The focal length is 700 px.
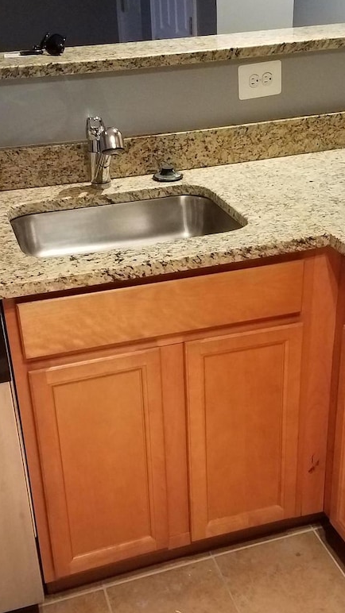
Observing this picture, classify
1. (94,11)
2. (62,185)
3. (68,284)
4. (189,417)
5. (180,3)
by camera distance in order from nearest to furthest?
(68,284) < (189,417) < (62,185) < (180,3) < (94,11)

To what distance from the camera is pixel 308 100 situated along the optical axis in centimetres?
196

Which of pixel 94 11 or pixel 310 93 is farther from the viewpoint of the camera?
pixel 94 11

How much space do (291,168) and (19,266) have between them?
2.78 ft

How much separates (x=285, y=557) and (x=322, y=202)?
2.97 ft

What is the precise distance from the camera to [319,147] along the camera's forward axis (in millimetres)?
1991

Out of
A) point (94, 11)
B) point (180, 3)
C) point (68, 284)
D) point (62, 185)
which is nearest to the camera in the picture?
point (68, 284)

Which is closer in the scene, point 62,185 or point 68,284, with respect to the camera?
point 68,284

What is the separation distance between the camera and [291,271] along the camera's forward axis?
4.81ft

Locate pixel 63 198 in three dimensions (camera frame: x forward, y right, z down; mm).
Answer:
(1751, -269, -269)

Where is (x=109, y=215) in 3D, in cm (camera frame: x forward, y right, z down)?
(180, -16, -23)

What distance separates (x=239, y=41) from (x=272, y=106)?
193mm

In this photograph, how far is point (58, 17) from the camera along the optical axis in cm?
549

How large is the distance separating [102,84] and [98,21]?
419 cm

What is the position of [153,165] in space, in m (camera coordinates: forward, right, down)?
(1.88, -0.05, -0.38)

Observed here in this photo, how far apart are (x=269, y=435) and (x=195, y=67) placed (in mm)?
968

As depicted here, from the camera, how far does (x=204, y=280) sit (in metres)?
1.41

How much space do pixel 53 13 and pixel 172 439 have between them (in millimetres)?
4751

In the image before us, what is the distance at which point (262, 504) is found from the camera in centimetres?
173

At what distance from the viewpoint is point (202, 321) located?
1.46 metres

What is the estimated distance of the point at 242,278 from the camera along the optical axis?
4.71 ft

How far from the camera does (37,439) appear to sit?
1.47m
